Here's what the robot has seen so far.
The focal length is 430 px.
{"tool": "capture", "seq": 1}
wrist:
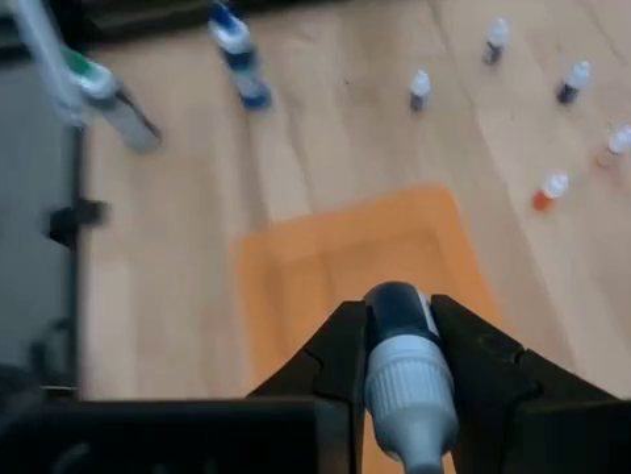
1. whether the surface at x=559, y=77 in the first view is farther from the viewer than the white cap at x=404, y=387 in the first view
yes
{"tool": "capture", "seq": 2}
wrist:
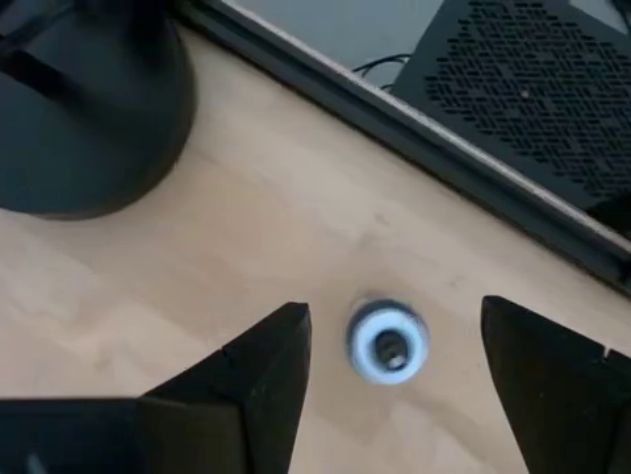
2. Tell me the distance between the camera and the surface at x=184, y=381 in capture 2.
64 millimeters
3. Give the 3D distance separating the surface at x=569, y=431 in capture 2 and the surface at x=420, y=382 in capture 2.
187 millimeters
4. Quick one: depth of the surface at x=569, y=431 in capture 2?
66 millimeters
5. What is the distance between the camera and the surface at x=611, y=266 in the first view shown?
363 millimeters
